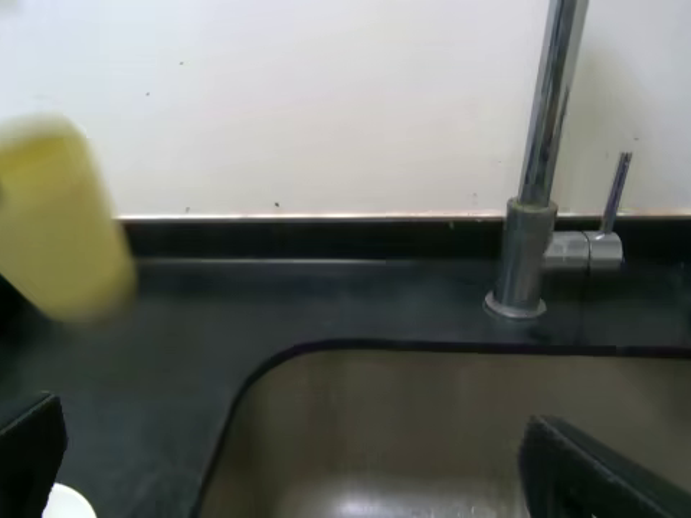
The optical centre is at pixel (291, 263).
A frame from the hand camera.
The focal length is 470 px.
**From the gripper's fingertips, what is the position of the faucet, in cm? Axes: x right, y down, z forward.**
(19.2, -4.5, 26.8)

**Using the camera's axis convention (x right, y down, z forward), give the vector in cm that goes from the gripper's fingertips to the yellow cup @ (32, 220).**
(-12.4, -5.5, 12.6)

